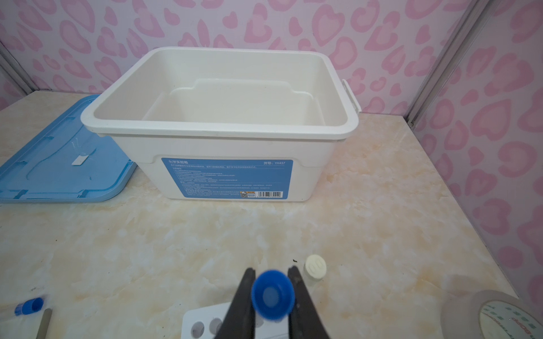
i need the depth for the spot at [102, 28]
A rough figure will do. Tell me briefly.
0.49 m, roughly.
I want to know how far the small white-cap vial located at [315, 268] is from the camera. A rough figure will do. Tell me briefly.
Its depth is about 0.13 m.
Find the real distance, not the image one, between the spot at [204, 21] and the small white-cap vial located at [315, 268]. A rough figure will do. Tell me briefly.
Estimated: 0.55 m.
Quick one: depth of the spot at [100, 84]? A rough figure will do. Tell me briefly.
0.59 m from the camera.
How far back from the spot at [227, 150] is the spot at [426, 254] along the optical axis? A rough figure will do. Tell me briefly.
Something like 0.06 m.
